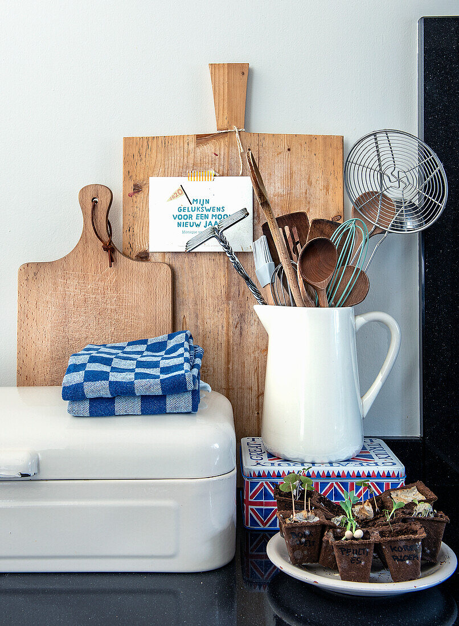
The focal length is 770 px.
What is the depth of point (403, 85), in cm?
125.8
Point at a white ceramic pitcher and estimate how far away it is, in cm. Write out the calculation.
Location: (318, 381)
Endpoints: (310, 461), (325, 308)
Apparent size = √((325 - 310)² + (461 - 308)²) = 154 px
Actual size ≈ 21.5 cm
Distance from the camera = focal length · actual size / apparent size = 770 · 21.5 / 154 = 107.5 cm
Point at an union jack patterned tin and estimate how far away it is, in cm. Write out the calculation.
Location: (320, 474)
Endpoints: (244, 486), (403, 465)
Apparent size = √((403 - 244)² + (486 - 465)²) = 160 px
Actual size ≈ 22.1 cm
Distance from the camera = focal length · actual size / apparent size = 770 · 22.1 / 160 = 106.4 cm
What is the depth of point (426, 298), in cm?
124.2
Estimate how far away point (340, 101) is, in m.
1.259
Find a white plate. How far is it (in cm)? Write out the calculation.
Location: (377, 574)
Endpoints: (268, 557), (446, 577)
Apparent size = √((446 - 268)² + (577 - 557)²) = 179 px
Actual size ≈ 21.3 cm
Distance from the camera = focal length · actual size / apparent size = 770 · 21.3 / 179 = 91.6 cm
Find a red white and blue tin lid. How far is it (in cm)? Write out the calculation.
Location: (343, 469)
Endpoints: (241, 461), (403, 465)
Apparent size = √((403 - 241)² + (465 - 461)²) = 162 px
Actual size ≈ 22.4 cm
Distance from the camera = focal length · actual size / apparent size = 770 · 22.4 / 162 = 106.5 cm
